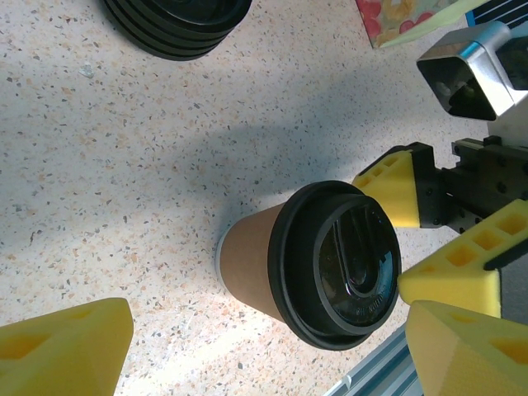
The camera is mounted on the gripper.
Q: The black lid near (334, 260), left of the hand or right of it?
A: From what I can see, right.
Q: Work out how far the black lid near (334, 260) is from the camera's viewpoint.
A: It's roughly 15.3 centimetres from the lens.
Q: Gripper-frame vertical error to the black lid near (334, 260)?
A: Move the gripper 2.3 centimetres down.
